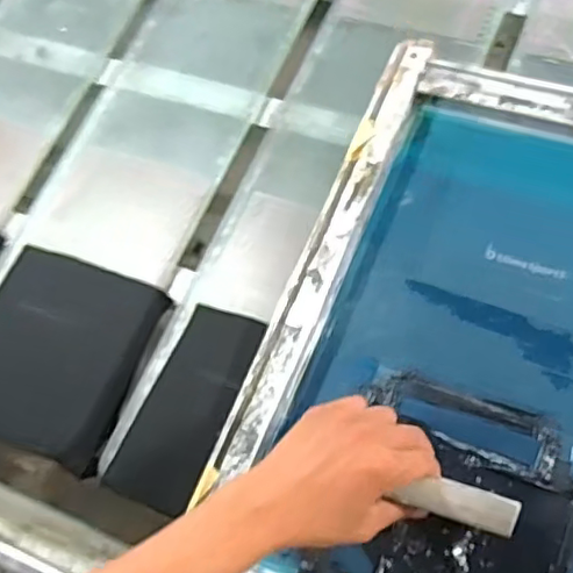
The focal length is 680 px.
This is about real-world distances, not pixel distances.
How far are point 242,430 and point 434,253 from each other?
0.769 ft

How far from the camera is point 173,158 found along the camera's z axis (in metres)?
0.783

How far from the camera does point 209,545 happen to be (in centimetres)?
39.1

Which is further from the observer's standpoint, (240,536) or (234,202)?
(234,202)

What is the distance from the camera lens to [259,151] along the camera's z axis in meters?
0.755

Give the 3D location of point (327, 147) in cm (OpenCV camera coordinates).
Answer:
(4.6, -14.9, 73.5)

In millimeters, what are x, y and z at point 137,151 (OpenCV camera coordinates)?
(-160, -150, 802)

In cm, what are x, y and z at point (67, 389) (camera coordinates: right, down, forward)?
(-20.2, 10.0, 68.6)

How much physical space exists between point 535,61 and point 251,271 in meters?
0.370

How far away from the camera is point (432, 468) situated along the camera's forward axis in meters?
0.447

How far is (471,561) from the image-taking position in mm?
516

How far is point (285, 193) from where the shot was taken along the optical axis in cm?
72.7

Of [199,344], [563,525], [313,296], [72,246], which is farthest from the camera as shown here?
[72,246]

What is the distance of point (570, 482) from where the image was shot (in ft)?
1.683

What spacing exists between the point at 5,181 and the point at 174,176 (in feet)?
0.699

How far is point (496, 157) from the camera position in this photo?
626mm

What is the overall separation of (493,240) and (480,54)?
0.769 ft

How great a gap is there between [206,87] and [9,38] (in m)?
0.294

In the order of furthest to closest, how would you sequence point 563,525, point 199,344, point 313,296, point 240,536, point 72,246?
1. point 72,246
2. point 199,344
3. point 313,296
4. point 563,525
5. point 240,536

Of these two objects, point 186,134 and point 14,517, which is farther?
point 186,134

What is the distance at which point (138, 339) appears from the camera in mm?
710

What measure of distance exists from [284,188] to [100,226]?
20.6 cm
